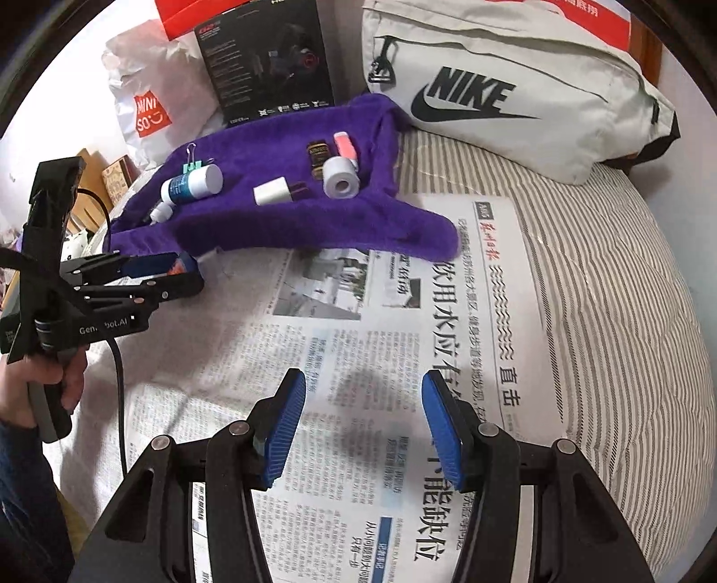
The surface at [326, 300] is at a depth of 18.1 cm.
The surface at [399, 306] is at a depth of 17.1 cm.
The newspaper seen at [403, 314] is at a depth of 16.8 cm.
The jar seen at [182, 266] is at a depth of 18.8 cm.
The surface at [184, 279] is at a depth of 17.7 cm.
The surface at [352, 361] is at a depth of 15.5 cm.
